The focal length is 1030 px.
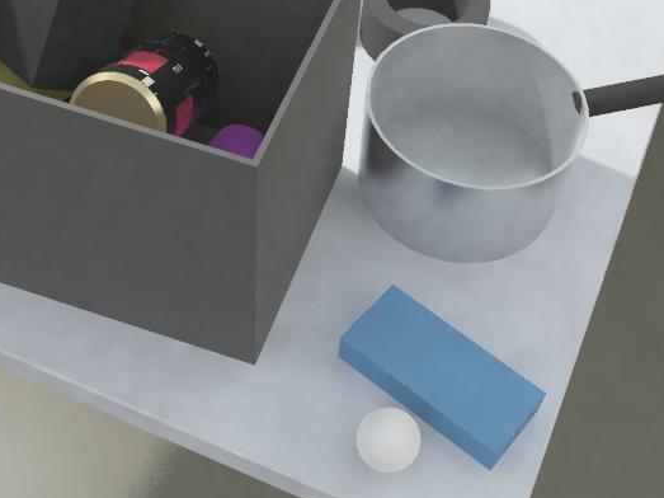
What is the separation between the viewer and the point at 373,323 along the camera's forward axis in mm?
733

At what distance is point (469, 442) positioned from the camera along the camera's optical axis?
27.42 inches

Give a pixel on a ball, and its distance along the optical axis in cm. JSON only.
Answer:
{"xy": [389, 440], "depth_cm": 66.7}

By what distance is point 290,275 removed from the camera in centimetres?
76.7

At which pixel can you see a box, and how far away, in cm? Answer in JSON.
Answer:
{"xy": [50, 5], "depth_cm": 68.0}

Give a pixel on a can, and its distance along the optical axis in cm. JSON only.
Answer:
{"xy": [155, 84], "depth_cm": 66.5}

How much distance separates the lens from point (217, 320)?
706 mm

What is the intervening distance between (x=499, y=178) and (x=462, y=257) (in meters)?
0.092

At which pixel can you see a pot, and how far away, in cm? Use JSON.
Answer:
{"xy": [494, 134], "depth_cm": 87.8}

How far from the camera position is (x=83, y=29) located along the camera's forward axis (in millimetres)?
700

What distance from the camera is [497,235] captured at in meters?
0.775

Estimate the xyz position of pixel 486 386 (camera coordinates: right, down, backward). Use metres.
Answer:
(0.107, 0.095, -0.709)

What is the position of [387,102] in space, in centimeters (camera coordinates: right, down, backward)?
(4.6, -12.1, -85.2)

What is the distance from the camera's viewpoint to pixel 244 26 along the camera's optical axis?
29.90 inches

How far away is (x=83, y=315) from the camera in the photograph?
2.472 feet
